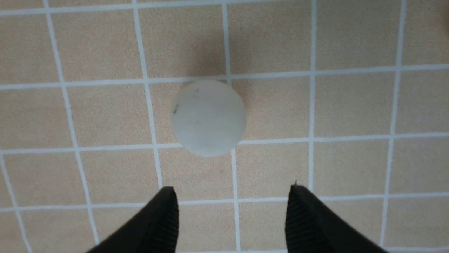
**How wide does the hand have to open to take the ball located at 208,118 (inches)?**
Probably around 1.5 inches.

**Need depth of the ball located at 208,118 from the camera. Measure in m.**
I'd say 0.156 metres.

